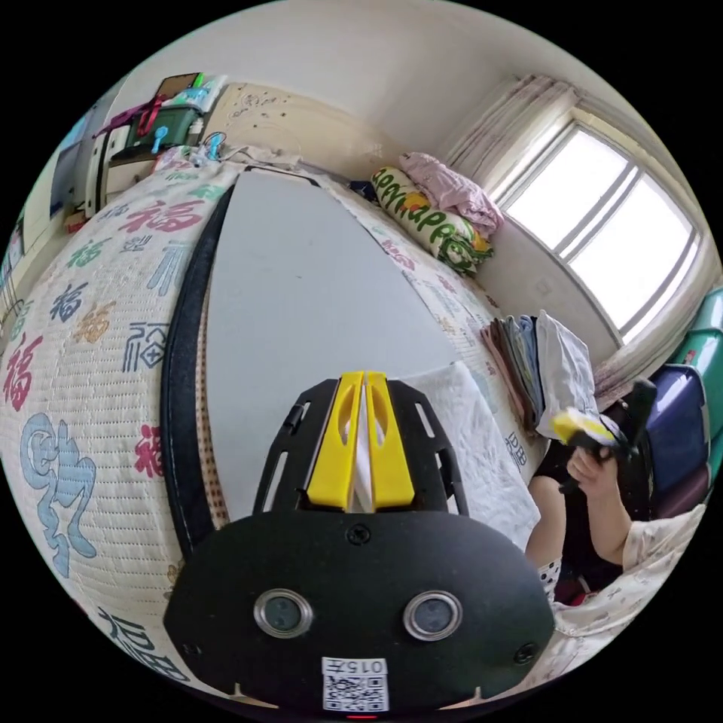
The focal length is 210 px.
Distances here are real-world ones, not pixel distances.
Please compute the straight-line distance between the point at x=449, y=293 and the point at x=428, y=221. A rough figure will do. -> 0.87 m
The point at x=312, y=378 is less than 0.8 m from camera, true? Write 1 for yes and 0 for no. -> 1
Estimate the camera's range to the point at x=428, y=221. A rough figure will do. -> 1.51 m
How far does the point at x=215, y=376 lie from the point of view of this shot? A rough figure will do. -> 0.27 m
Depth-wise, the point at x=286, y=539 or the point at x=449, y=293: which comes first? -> the point at x=286, y=539
